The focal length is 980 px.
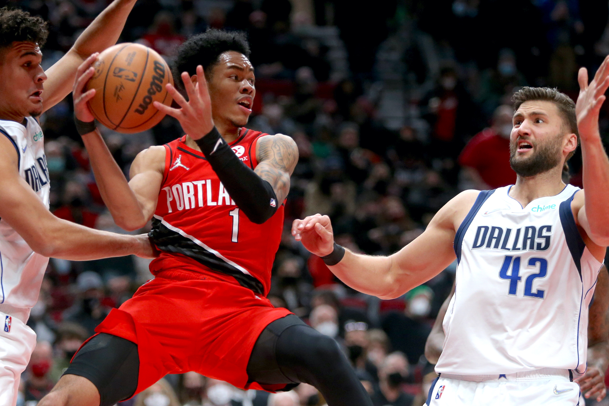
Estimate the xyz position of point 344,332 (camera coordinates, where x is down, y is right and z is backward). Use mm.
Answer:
(1465, 450, -11067)

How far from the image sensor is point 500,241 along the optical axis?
4.41m

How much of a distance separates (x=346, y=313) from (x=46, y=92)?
7046 mm

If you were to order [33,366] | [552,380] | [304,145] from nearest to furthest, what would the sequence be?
[552,380] < [33,366] < [304,145]

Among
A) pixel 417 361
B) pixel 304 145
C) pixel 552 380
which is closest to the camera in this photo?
pixel 552 380

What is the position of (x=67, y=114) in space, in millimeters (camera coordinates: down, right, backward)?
(-1310, -3498, -14335)

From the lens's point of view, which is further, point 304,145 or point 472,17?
point 472,17

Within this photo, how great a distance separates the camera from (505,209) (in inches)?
177

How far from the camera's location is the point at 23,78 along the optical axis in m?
4.33

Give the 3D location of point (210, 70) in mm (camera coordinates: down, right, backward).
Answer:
(-665, -473, -4917)

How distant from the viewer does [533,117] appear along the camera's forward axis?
14.9 feet

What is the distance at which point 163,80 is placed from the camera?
4352mm

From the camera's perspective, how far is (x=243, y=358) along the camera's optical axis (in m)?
4.38

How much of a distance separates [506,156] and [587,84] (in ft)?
29.8

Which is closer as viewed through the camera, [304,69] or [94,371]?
[94,371]

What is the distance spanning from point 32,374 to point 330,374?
6000 millimetres

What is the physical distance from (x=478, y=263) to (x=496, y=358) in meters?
0.44

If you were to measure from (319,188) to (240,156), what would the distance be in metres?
8.64

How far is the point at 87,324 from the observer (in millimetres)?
10697

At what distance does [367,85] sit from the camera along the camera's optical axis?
18.0m

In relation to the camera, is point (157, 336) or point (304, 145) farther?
point (304, 145)

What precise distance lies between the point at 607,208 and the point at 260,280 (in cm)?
166

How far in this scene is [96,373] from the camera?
4.19 metres
